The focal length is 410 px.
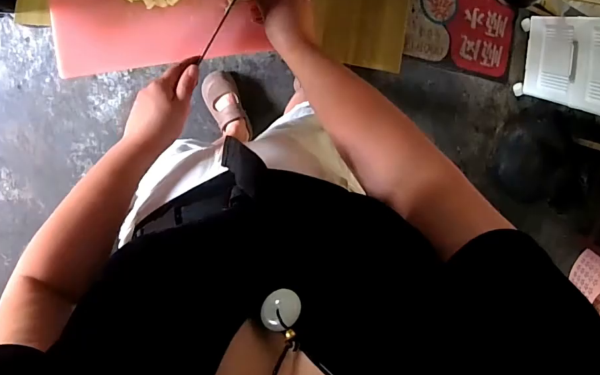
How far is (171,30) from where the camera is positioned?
496 millimetres

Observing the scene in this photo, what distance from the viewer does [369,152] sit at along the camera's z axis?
386mm

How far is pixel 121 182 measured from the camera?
379mm

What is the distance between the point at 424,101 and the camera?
1349mm

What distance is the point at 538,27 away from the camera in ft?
3.870

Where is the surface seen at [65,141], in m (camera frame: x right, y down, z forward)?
(-0.757, -0.133, 1.158)

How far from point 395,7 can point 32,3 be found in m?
0.546

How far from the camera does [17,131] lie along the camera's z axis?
3.654 ft

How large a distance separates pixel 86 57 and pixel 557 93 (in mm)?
1344

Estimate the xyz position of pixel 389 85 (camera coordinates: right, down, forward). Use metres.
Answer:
(0.300, -0.316, 1.272)

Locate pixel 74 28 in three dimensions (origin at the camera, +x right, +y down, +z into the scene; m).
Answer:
(-0.304, -0.215, 0.462)

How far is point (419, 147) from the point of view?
367 mm

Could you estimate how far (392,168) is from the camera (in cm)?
37.4

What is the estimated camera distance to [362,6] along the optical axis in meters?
0.548
